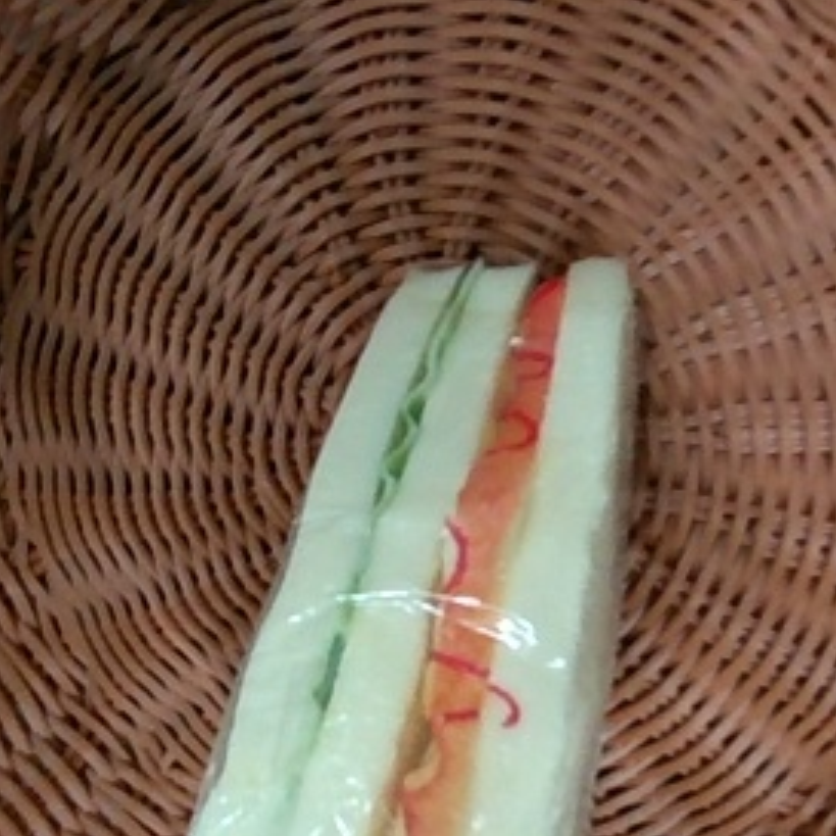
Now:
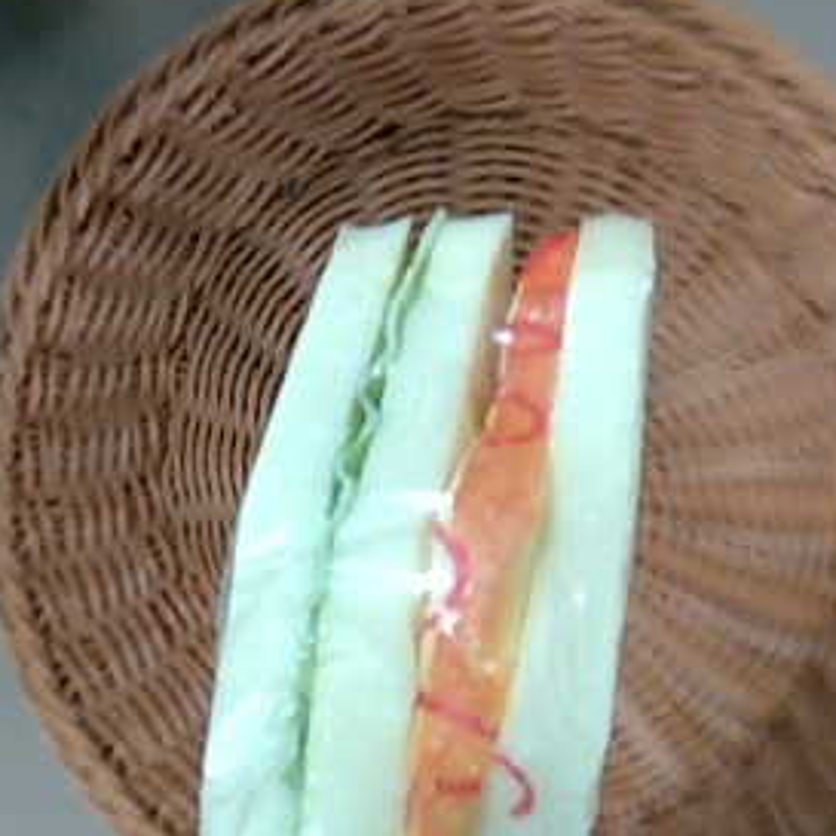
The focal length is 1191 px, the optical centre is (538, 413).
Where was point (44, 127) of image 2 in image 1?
out of view
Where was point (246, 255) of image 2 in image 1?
[121, 83]
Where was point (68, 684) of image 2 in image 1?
out of view
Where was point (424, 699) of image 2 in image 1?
moved
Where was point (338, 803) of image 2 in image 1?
moved
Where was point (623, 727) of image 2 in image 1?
[627, 786]
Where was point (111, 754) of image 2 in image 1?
out of view
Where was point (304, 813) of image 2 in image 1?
moved
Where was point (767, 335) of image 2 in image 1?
out of view
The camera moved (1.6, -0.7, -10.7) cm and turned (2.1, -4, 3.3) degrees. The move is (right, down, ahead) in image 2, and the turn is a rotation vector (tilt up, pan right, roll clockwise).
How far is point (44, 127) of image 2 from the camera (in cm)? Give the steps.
Same point in image 1: out of view, so can't triangulate
Depth by eye: about 39.5 cm
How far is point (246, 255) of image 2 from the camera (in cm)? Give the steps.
Same point in image 1: (121, 83)
Lens distortion: small
Corrected for the turn = (121, 83) rotated by (-2.1, 4, -3.3) degrees = (199, 158)
Shift in y = 158 - 255 = -97 px
Pixels from centre = 158 - 413 = -255 px
Depth = (focal length * move down - pixels from centre * move ahead) / shift = (1191 * (-0.7) - (-255) * (-10.7)) / (-97) = (-833.7 - 2728.5) / (-97) = -3562.2 / (-97) = 36.7 cm
